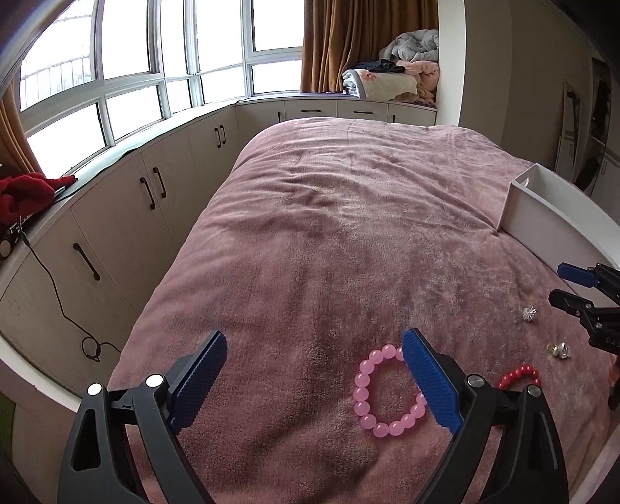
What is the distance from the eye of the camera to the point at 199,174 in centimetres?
101.8

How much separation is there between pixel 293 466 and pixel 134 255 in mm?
773

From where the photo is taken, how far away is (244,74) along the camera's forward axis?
1562mm

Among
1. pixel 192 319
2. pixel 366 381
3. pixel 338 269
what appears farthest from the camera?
pixel 338 269

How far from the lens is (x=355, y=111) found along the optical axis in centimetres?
135.4

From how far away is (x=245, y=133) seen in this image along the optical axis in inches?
57.71

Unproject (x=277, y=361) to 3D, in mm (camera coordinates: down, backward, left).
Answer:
(73, -175, 27)

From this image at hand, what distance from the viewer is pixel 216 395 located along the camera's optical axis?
15.1 cm

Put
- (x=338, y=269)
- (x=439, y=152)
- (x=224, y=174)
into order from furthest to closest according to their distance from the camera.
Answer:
(x=224, y=174) > (x=439, y=152) > (x=338, y=269)

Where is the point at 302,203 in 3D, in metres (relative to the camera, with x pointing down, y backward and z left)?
(-0.092, -0.333, 0.014)

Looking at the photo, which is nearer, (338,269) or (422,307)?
(422,307)

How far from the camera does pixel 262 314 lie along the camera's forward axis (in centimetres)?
20.4

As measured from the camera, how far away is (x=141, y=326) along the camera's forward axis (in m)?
0.201

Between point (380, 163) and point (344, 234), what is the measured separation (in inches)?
9.67

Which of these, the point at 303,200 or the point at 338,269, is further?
the point at 303,200

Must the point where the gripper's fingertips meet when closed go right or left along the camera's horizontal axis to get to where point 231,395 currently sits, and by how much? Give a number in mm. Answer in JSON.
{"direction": "left", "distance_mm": 61}

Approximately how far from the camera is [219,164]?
123.5cm

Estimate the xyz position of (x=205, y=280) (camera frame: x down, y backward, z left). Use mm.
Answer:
(13, -234, 113)

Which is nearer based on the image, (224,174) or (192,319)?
(192,319)

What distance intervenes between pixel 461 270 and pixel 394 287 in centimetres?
9.4

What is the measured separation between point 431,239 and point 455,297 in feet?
0.298

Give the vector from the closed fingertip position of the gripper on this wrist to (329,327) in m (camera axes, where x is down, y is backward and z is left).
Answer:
(0.015, -0.067, -0.015)

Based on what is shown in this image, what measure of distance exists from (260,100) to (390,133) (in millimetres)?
1199

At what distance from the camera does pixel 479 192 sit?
0.373 metres

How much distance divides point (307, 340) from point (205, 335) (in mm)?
89

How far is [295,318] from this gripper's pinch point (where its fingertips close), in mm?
73

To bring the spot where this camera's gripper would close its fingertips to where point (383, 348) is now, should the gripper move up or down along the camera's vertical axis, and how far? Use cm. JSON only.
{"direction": "down", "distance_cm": 3.2}
